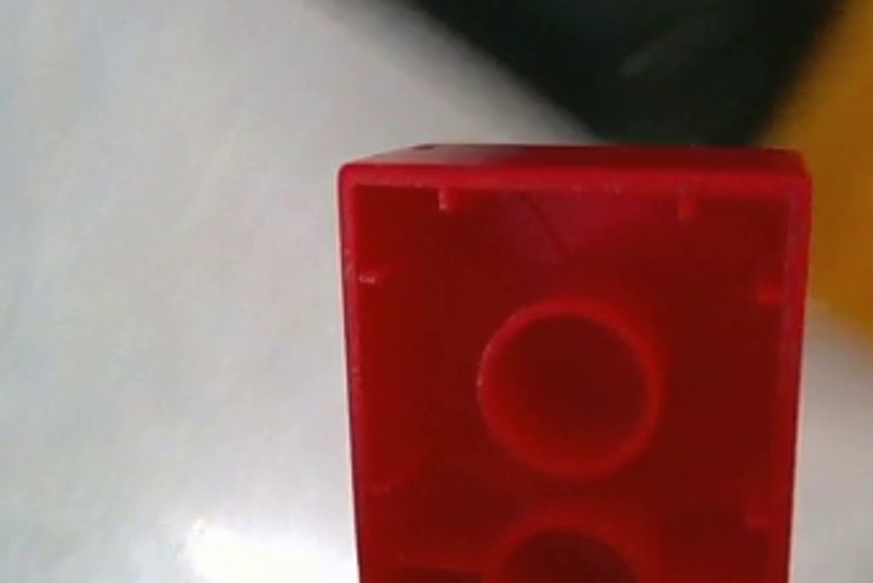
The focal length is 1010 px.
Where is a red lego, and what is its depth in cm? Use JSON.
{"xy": [576, 317], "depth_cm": 7.0}
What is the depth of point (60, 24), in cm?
16.6
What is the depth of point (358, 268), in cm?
6.9
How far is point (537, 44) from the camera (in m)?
0.113
